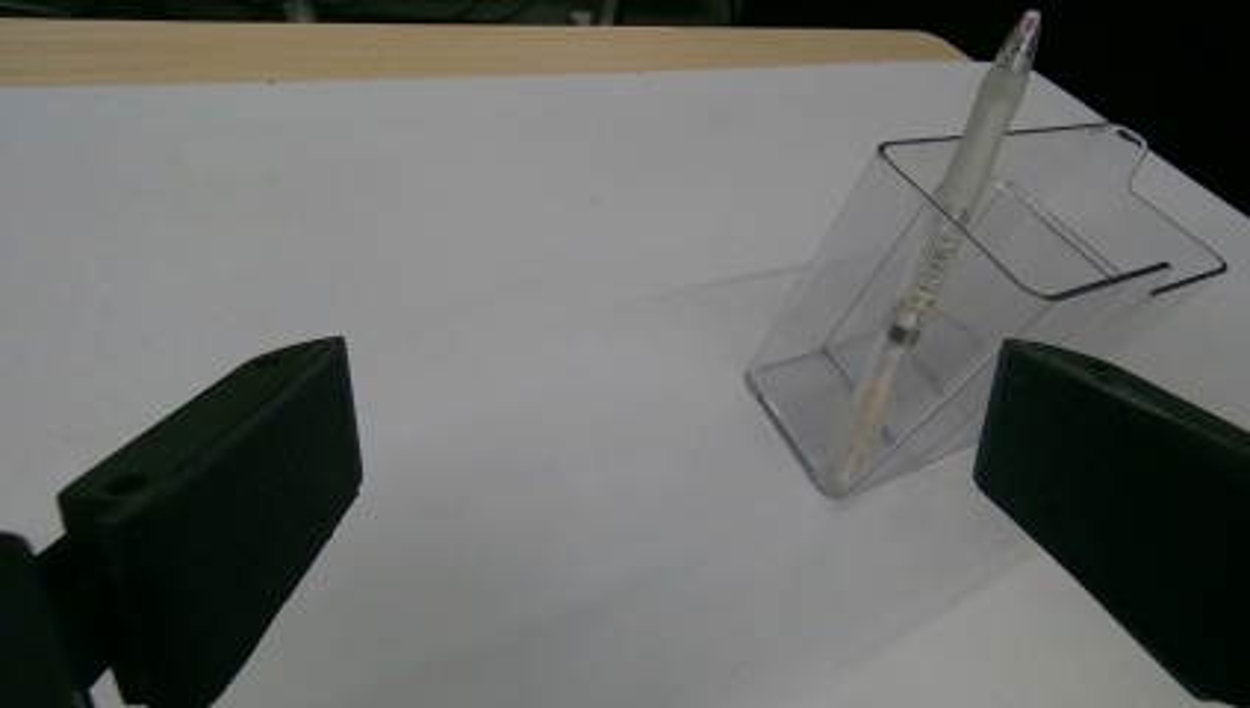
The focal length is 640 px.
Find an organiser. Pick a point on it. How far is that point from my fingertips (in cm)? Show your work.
Where the fingertips would meet: at (679, 396), depth ~ 11.4 cm
Organiser: at (971, 340), depth ~ 16.3 cm
Ahead = object depth - fingertip depth = 16.3 - 11.4 = 4.9 cm
Right of the fingertips ~ 7.9 cm
Down from the fingertips ~ -1.1 cm
Distance = sqrt(ahead**2 + right**2 + down**2) = sqrt(4.9**2 + 7.9**2 + (-1.1)**2) = 9.4 cm
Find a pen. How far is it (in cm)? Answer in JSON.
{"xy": [927, 266], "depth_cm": 16.6}
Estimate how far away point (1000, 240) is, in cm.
20.4
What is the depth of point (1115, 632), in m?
0.213
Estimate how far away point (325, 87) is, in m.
0.301
